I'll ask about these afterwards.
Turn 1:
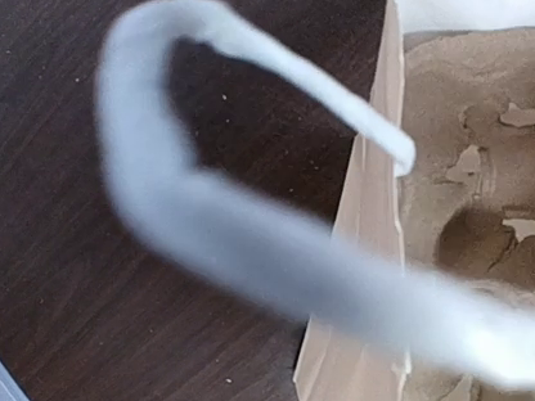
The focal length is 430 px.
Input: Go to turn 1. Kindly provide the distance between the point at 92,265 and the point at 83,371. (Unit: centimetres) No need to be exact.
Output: ~11 cm
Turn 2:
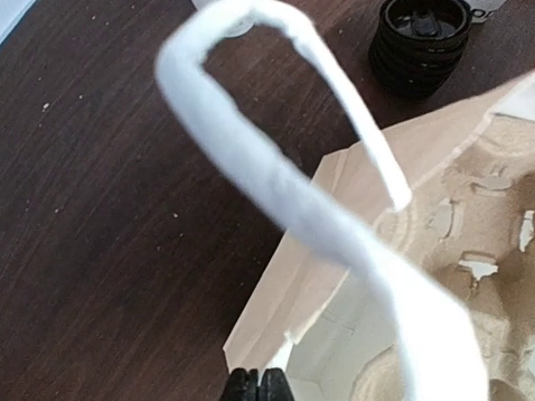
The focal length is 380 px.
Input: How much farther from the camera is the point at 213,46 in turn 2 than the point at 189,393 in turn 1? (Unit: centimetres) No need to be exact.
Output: 6 cm
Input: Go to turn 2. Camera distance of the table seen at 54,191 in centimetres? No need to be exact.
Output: ~40 cm
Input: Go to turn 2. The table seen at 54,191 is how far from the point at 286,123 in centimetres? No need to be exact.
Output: ~28 cm
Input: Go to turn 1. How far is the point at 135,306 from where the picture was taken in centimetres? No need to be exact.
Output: ~37 cm
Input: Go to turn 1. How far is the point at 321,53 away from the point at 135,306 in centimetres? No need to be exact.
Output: ~28 cm
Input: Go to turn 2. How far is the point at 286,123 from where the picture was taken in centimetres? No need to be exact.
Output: ~39 cm
